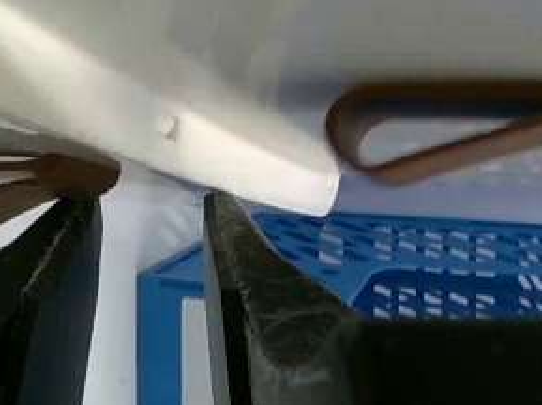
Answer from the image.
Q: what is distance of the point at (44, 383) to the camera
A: 0.091 m or so.
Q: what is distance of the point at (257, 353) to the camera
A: 0.072 m or so.
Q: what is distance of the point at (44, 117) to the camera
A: 0.088 m or so.
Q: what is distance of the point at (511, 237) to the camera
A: 0.603 m or so.
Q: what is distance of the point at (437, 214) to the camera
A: 0.647 m or so.
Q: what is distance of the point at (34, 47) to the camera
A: 0.083 m or so.
